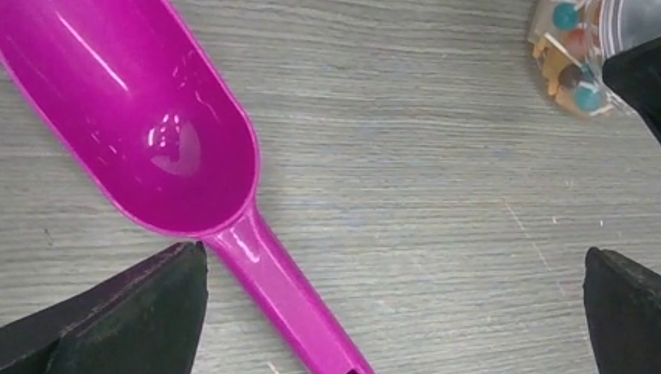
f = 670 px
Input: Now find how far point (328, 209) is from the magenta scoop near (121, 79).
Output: A straight line from the magenta scoop near (121, 79) to point (328, 209) would be 111 mm long.
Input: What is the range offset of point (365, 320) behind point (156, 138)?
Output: The depth gap between point (156, 138) and the farther point (365, 320) is 52 mm.
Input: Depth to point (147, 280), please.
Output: Point (147, 280) lies at roughly 120 mm from the camera.
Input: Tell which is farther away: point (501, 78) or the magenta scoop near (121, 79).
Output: Out of point (501, 78) and the magenta scoop near (121, 79), the one further from the camera is point (501, 78).
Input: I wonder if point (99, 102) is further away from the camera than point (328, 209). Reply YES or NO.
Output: NO
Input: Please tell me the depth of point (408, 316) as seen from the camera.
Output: The distance from the camera to point (408, 316) is 334 mm.
